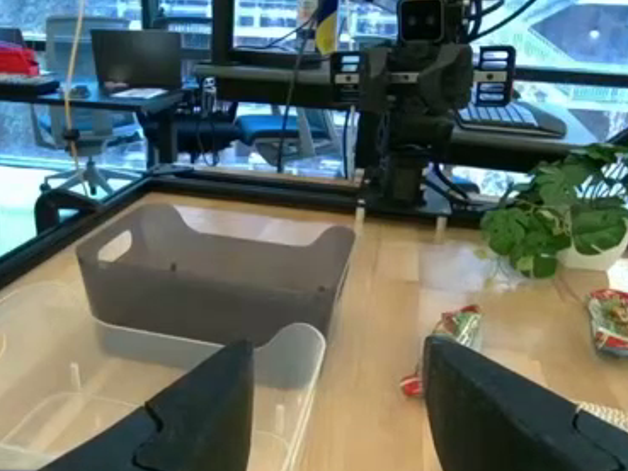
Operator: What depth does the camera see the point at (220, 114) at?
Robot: 2.622 m
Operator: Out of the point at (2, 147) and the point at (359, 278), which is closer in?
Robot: The point at (359, 278)
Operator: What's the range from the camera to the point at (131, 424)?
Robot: 0.067 m
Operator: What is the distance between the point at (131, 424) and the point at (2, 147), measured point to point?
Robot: 3.960 m
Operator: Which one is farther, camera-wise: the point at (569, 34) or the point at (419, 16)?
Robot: The point at (569, 34)
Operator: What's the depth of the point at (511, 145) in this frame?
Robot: 0.987 m
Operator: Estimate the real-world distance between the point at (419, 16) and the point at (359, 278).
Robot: 0.270 m
